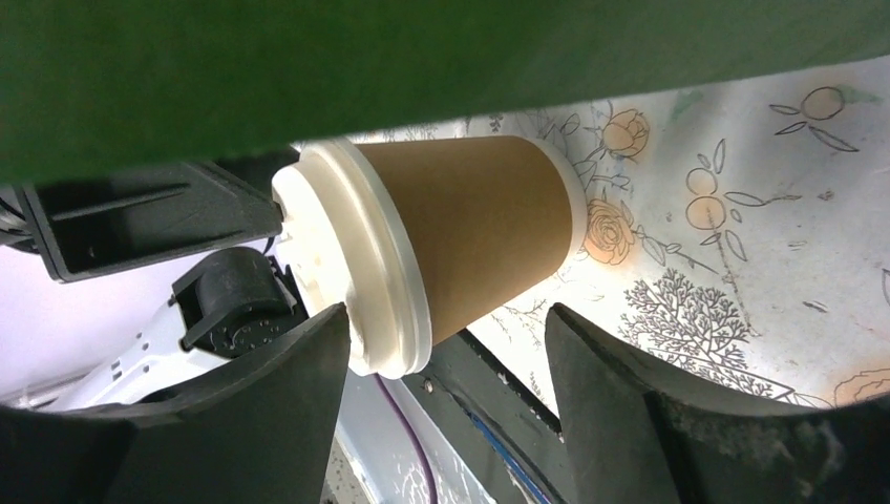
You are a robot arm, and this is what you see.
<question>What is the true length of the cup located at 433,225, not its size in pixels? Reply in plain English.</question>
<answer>10.9 centimetres, roughly.</answer>
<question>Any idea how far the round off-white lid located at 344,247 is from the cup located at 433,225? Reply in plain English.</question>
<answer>The distance is about 2.8 centimetres.</answer>
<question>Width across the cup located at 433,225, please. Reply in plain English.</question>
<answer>Just about 7.1 centimetres.</answer>
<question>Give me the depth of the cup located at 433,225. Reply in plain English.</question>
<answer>Roughly 13.9 centimetres from the viewpoint.</answer>
